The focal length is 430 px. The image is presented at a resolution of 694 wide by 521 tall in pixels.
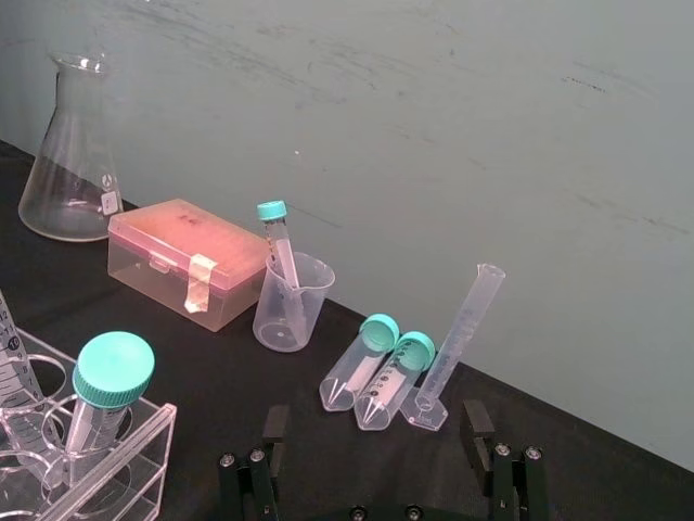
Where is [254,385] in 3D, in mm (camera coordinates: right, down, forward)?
(-71, 87, 312)

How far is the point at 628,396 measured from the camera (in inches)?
24.76

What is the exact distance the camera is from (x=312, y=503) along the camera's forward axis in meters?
0.247

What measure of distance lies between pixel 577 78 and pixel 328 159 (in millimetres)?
356

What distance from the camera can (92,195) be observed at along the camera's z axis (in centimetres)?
38.3

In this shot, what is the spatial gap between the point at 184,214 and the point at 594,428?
42.9 cm

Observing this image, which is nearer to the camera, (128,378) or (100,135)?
(128,378)

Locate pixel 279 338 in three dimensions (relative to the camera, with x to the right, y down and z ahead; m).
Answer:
(-0.059, 0.058, 0.350)

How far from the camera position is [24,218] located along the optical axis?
382 millimetres

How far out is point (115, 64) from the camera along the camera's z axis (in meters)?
0.746

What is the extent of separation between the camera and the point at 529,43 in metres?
0.527

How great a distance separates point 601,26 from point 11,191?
67.6cm

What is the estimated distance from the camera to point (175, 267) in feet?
1.081

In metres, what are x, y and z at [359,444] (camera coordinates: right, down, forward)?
(0.006, 0.123, 0.295)

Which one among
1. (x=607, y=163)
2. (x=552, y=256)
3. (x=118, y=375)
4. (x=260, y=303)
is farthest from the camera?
(x=552, y=256)

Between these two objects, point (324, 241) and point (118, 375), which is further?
point (324, 241)

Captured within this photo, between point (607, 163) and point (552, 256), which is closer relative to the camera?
point (607, 163)

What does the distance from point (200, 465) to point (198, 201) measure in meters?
0.619

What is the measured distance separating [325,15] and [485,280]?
1.648 feet

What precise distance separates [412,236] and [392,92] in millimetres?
211

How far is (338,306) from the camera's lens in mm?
439

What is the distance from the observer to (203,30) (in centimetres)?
67.3

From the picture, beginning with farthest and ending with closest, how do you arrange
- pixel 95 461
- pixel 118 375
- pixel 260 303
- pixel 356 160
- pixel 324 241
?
pixel 324 241 > pixel 356 160 > pixel 260 303 > pixel 95 461 > pixel 118 375
